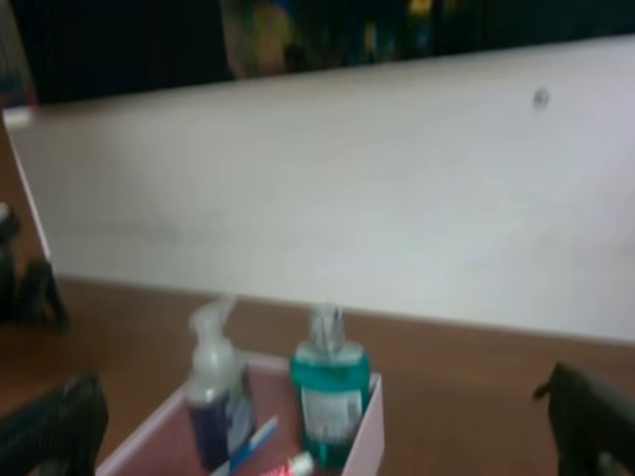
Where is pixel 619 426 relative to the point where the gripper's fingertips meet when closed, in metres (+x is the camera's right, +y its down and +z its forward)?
(0.052, -0.003, -0.023)

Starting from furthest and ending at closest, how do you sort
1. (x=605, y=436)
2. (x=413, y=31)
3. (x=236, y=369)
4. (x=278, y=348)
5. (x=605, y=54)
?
(x=278, y=348)
(x=413, y=31)
(x=605, y=54)
(x=236, y=369)
(x=605, y=436)

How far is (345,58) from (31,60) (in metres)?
0.69

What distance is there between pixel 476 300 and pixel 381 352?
170 mm

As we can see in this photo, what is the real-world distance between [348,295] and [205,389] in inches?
14.39

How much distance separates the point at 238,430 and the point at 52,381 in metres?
0.34

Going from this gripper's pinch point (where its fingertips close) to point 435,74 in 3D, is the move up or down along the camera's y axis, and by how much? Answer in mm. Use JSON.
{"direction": "up", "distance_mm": 252}

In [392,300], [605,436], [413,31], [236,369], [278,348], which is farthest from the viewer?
[392,300]

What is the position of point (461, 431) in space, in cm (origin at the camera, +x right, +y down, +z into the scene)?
(15.6, 21.0, 46.6)

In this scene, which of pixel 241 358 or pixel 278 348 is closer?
pixel 241 358

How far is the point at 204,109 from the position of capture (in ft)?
2.38

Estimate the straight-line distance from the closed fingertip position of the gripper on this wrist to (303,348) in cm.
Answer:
32.2

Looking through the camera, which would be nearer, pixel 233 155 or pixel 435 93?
pixel 435 93

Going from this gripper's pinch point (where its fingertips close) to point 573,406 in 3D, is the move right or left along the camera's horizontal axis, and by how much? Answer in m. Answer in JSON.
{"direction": "right", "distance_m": 0.052}

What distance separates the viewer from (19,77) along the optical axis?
0.90 metres

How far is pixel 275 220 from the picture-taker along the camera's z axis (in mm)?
745

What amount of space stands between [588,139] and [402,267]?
0.30m

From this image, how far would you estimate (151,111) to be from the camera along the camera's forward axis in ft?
2.53

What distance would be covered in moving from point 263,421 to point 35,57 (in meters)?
0.87

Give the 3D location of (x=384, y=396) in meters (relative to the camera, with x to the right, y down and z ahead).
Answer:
(0.082, 0.195, 0.530)

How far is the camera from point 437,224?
638mm

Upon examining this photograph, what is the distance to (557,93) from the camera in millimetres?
525

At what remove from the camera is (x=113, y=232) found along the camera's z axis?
915 mm

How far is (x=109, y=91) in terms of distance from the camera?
0.83 meters

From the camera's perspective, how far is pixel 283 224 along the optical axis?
2.434 feet

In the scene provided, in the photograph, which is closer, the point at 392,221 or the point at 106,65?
the point at 392,221

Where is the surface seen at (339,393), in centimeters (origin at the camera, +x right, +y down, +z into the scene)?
(2.0, 14.5, 40.0)
